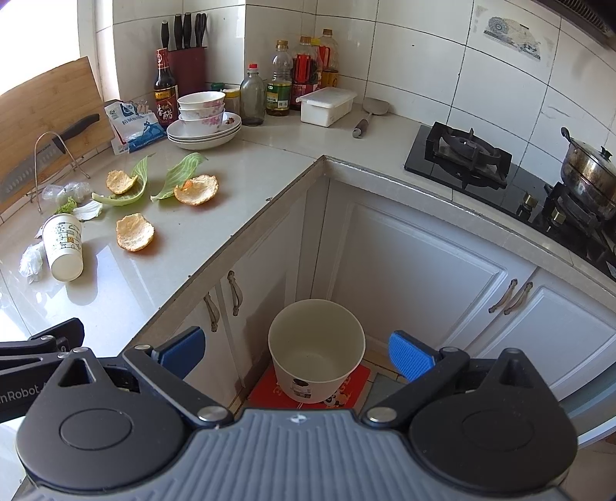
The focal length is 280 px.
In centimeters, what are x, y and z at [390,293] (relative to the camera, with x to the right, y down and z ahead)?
(28.6, 8.5, 85.1)

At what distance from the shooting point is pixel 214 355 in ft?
2.05

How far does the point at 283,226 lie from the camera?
0.70m

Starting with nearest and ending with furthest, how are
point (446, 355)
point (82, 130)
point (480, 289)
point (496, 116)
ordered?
point (446, 355), point (82, 130), point (480, 289), point (496, 116)

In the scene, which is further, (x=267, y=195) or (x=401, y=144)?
(x=401, y=144)

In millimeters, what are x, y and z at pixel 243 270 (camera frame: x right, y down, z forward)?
(-113, 11, 597)

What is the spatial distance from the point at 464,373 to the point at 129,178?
23.70 inches

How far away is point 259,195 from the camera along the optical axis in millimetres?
480

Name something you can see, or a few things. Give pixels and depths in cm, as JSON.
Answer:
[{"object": "bin", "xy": [316, 347], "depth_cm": 91.3}]

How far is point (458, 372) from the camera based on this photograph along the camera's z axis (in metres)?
0.07

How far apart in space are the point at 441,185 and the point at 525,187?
0.39 m

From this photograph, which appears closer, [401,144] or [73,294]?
[73,294]

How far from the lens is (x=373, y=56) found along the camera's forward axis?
824 mm

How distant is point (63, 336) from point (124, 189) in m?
0.43

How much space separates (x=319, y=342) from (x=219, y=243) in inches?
23.90

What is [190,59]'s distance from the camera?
0.62 metres

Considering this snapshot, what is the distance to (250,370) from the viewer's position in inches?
36.86

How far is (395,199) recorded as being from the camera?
0.60 metres
